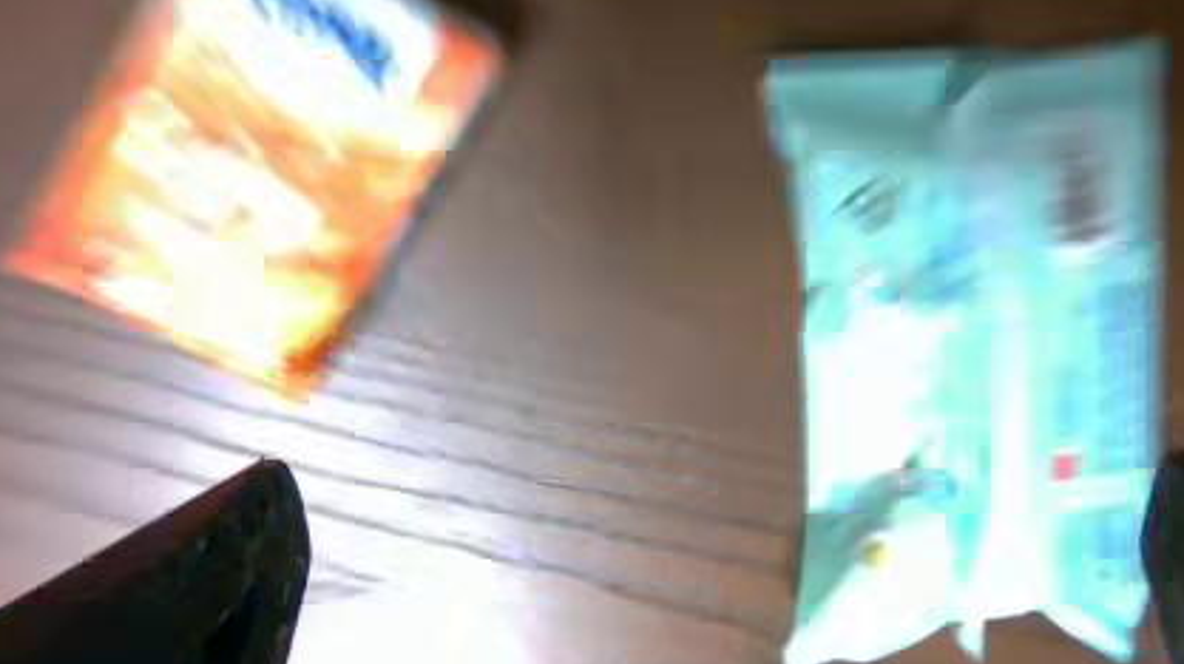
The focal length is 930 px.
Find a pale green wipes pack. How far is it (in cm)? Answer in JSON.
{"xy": [975, 336], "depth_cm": 17.4}
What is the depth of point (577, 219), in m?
0.18
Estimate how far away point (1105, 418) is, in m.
0.19
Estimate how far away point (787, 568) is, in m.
0.20
